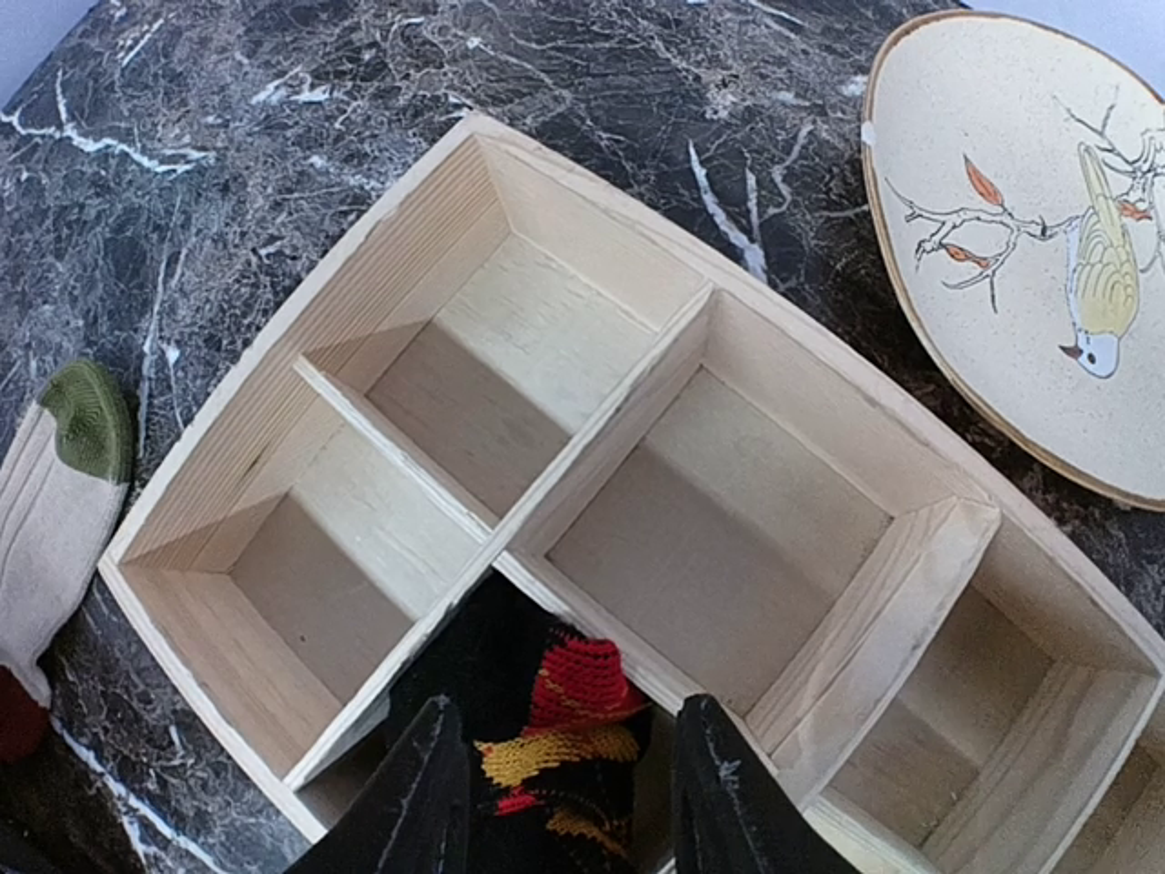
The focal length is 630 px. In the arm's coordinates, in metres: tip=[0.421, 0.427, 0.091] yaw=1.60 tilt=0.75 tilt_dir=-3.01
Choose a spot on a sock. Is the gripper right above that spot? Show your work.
Sock: at (70, 454)
Spot straight below the gripper: (579, 734)
Offset right in the picture ≈ -0.203 m
Offset up in the picture ≈ 0.073 m
Picture right, in the arm's axes = (cos(yaw), sin(yaw)) = (cos(1.60), sin(1.60)) = (-0.029, 1.000)
Picture up, in the arm's axes = (-sin(yaw), cos(yaw)) = (-1.000, -0.029)
Move = offset right * picture right + offset up * picture up = -0.203 * (-0.029, 1.000) + 0.073 * (-1.000, -0.029) = (-0.067, -0.205) m
Target = tip + move = (0.421, 0.427) + (-0.067, -0.205) = (0.354, 0.222) m
Distance to move = sqrt((-0.067)^2 + (-0.205)^2) = 0.216 m
Lined up (within 0.02 m)? 0.216 >= 0.02, so no
